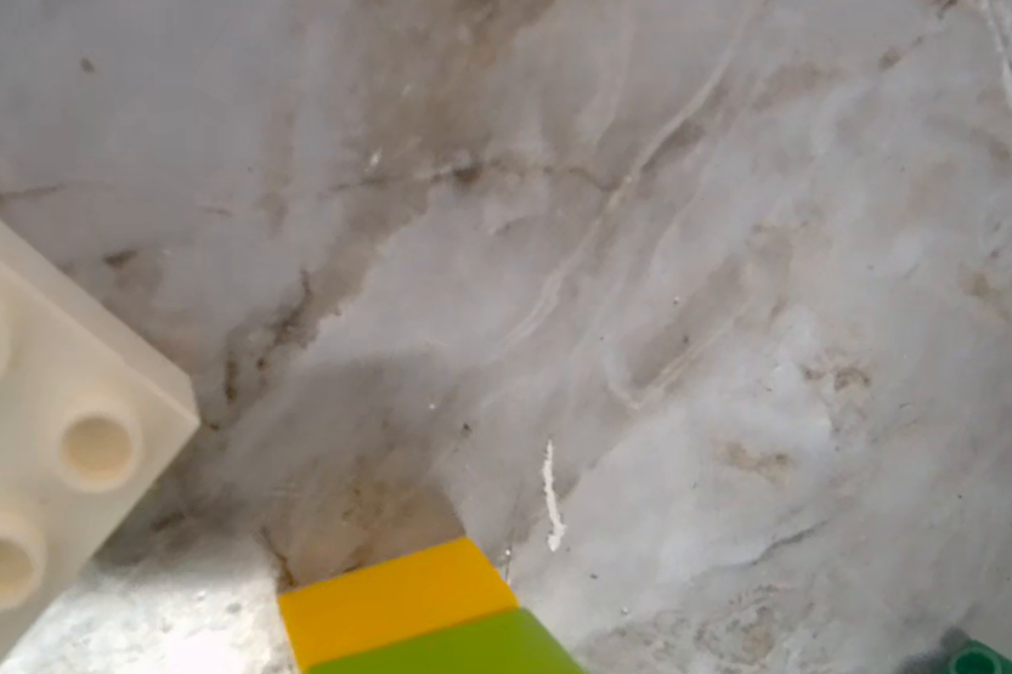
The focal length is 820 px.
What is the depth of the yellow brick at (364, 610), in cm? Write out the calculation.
Actual size ≈ 3.0 cm
Opposite edges: (288, 634), (496, 571)
Apparent size = sqrt((496 - 288)^2 + (634 - 571)^2) = 217 px
Depth = focal length * actual size / apparent size = 820 * 3.0 / 217 = 11.3 cm
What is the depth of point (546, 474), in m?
0.13
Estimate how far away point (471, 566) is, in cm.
12.0
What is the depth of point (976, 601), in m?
0.18
